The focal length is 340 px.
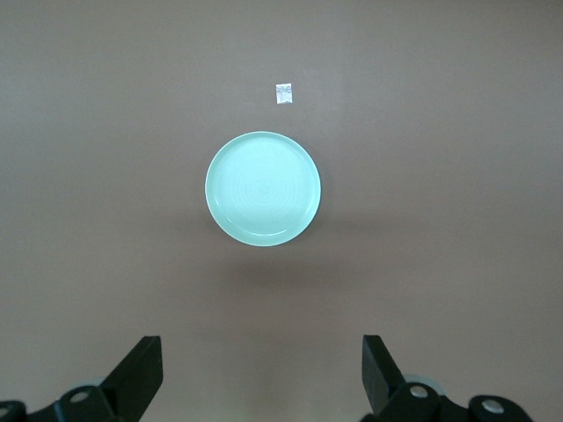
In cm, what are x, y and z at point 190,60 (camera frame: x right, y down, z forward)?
(-14.4, -23.7, 51.9)

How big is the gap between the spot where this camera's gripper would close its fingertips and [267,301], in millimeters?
440

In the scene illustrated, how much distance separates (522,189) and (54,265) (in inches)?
31.43

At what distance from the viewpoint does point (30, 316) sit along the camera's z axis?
61.3cm

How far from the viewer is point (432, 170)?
0.543 metres

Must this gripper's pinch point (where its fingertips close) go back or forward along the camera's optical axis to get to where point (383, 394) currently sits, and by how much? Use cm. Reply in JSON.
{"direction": "back", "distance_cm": 4.8}

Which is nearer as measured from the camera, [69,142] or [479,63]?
[479,63]

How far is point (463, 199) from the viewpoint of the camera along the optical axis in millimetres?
551

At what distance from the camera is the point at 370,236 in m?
0.567

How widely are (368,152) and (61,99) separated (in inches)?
19.46

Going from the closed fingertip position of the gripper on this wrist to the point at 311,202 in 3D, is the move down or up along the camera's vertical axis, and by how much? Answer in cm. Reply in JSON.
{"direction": "up", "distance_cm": 8.2}

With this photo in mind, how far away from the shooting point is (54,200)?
22.40 inches

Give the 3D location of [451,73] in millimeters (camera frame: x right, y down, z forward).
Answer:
(254, -215, 513)

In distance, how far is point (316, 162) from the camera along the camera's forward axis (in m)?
0.546

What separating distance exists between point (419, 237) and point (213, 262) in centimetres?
34.9

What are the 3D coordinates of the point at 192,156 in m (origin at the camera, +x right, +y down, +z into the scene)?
(-0.148, -0.093, 0.549)

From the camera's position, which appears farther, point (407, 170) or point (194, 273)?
point (194, 273)

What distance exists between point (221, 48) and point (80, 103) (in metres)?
0.241

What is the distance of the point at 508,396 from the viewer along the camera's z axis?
61.6 cm

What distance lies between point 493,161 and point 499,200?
0.064 m

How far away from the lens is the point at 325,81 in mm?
521

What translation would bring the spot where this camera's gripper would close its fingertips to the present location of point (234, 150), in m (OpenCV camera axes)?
(-0.069, -0.164, 0.378)

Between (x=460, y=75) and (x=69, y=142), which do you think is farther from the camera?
(x=69, y=142)

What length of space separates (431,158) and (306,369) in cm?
42.6

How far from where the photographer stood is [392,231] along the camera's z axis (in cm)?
56.4
